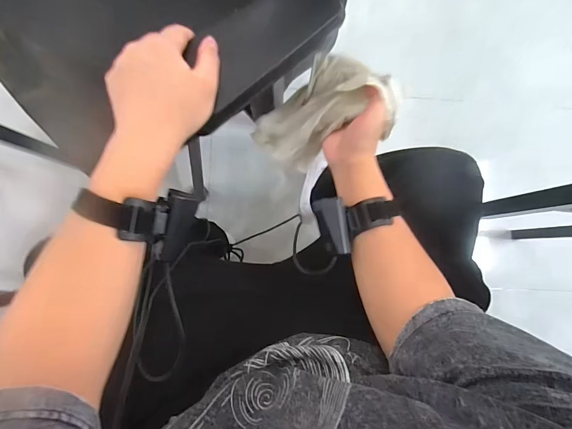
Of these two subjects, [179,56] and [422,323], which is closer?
[179,56]

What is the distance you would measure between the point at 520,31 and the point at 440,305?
1.197 meters

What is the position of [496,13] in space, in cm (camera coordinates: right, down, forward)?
(69.7, -66.5, 108.6)

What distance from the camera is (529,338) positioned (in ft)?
1.023

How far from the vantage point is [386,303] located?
36.9cm

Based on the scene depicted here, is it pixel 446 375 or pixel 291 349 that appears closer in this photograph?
pixel 446 375

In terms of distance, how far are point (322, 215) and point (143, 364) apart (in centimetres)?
29.2

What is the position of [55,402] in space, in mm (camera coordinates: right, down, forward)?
(-166, 135, 236)

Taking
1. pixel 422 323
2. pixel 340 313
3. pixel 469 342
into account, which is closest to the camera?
pixel 469 342

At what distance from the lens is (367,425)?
0.224m

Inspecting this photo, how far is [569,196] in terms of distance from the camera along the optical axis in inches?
18.63

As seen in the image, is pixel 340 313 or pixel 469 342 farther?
pixel 340 313

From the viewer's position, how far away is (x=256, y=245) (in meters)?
0.906

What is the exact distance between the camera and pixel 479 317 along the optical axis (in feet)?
1.105

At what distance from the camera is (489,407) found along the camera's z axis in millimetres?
202

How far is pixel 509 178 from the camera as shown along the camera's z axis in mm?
1148

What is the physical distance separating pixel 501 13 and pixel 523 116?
347 millimetres

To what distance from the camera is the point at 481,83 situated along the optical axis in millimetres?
1147

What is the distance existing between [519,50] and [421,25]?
333mm

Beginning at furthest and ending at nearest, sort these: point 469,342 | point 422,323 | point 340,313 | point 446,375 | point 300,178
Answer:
point 300,178, point 340,313, point 422,323, point 469,342, point 446,375

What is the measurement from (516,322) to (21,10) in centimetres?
170.3

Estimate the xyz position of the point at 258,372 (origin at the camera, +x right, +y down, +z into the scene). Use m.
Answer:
(-0.028, 0.159, 0.332)

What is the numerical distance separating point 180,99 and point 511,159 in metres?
1.236
